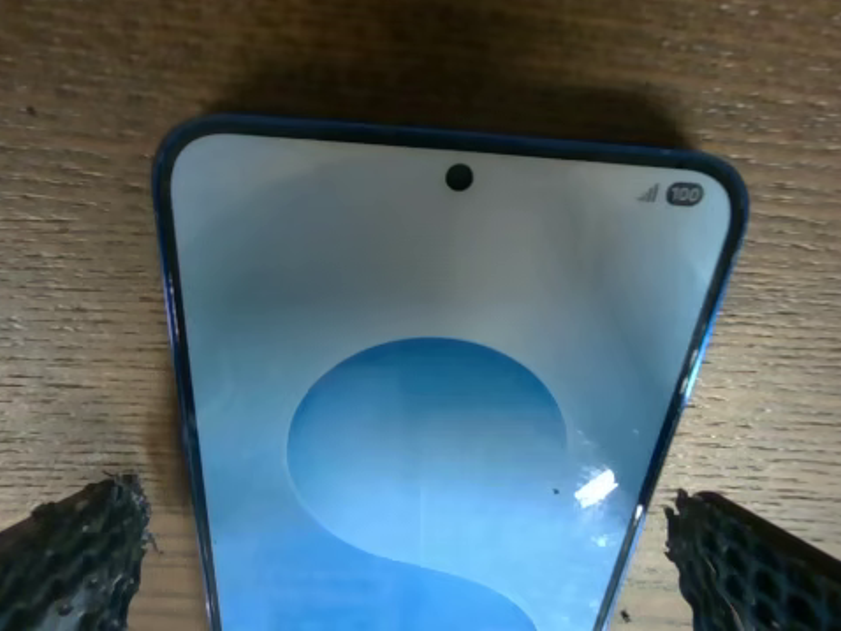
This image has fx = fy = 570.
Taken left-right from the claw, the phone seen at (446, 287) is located 0.004 metres to the right.
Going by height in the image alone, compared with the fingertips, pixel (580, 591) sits lower.
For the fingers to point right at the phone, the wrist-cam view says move up.
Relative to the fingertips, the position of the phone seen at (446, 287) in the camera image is higher.
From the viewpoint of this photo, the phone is 0.078 metres away.
